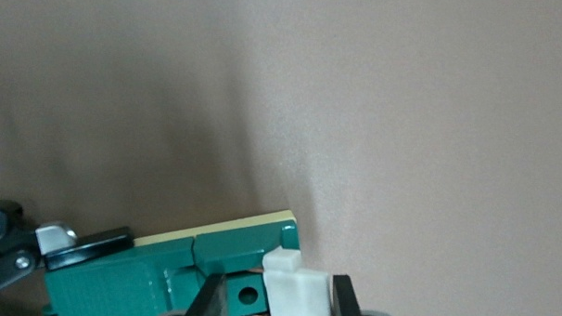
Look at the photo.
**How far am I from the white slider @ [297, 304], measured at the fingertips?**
12 millimeters

